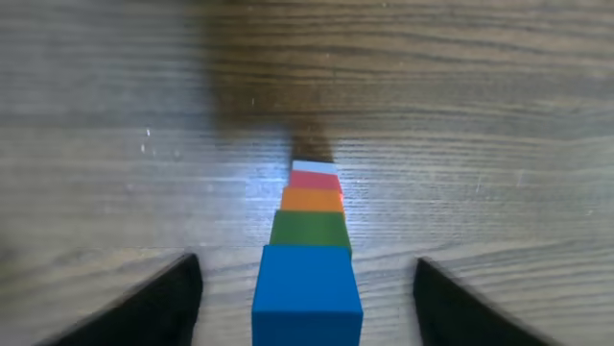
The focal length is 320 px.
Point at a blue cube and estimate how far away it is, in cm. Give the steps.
Pixel: (305, 308)
Edges: (254, 295), (358, 295)
Apparent size = 358 - 254 = 104 px
Real size: about 2.6 cm
Depth = focal length * real size / apparent size = 320 * 2.6 / 104 = 8.0 cm
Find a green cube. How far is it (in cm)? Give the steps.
Pixel: (301, 227)
Edges: (274, 224), (347, 234)
Apparent size = sqrt((347 - 274)^2 + (234 - 224)^2) = 74 px
Real size: about 2.6 cm
Depth = focal length * real size / apparent size = 320 * 2.6 / 74 = 11.2 cm
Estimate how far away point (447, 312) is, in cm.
7.9
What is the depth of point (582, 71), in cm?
18.0
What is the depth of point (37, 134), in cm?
18.7
